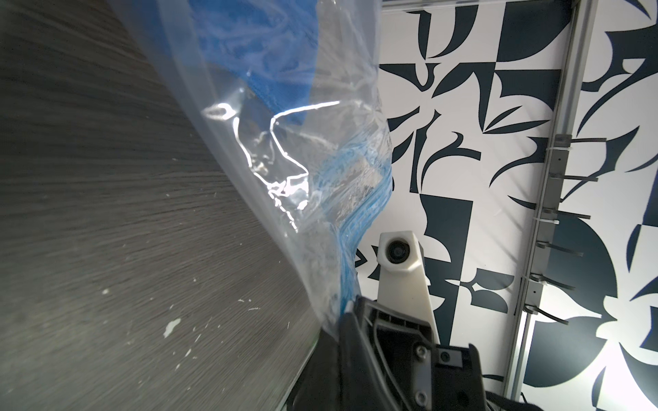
Operator: Work out how far the surface at (431, 233) is from the camera's viewpoint.
Robot: about 64 centimetres
Operator: Work out how far the surface at (545, 187) is from the camera's viewpoint.
Robot: about 53 centimetres
Operator: Work out how far the surface at (566, 83) is from the camera's viewpoint.
Robot: about 51 centimetres
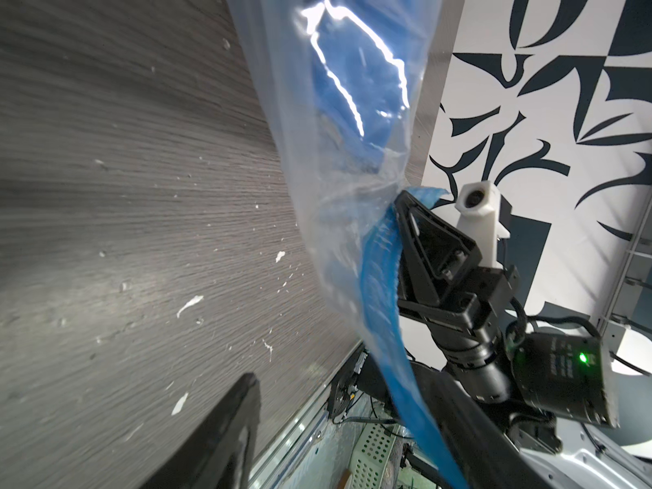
Operator: Work out how far the surface at (169, 357) is from the camera's viewpoint.
Robot: about 15 centimetres
Operator: Work out how far the surface at (633, 122) is from the camera's viewpoint.
Robot: about 50 centimetres
Operator: Work out how far the surface at (186, 144) is from the camera's viewpoint.
Robot: about 13 centimetres
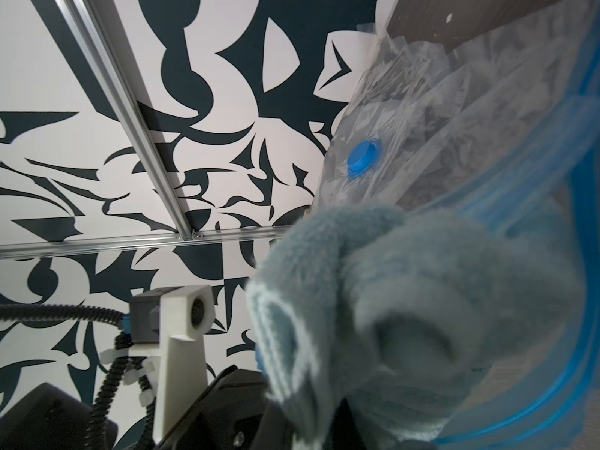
Operator: Work out how far the surface at (67, 132) is from the camera's viewpoint.
Robot: about 49 centimetres
Operator: Work out how far the surface at (366, 68) is from the camera's viewpoint.
Robot: about 45 centimetres
Operator: Work out how far the surface at (204, 38) is from the camera's viewpoint.
Robot: about 40 centimetres
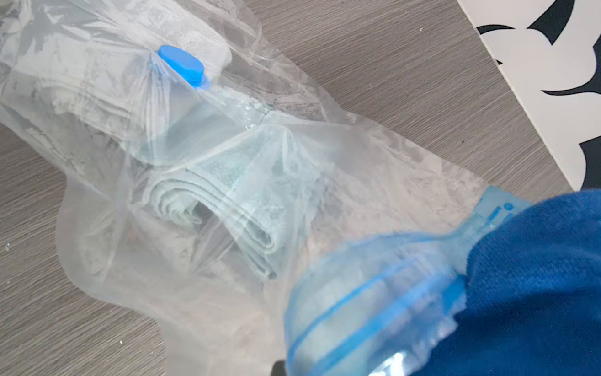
Operator: Work out how far the valve cap @ (180, 65) is from the camera's viewpoint.
Robot: about 26 centimetres
Operator: Work out how far the surface at (361, 85) is from the camera's viewpoint.
Robot: about 41 centimetres
Operator: Work out how far the surface at (27, 225) is from the camera's viewpoint.
Robot: about 26 centimetres
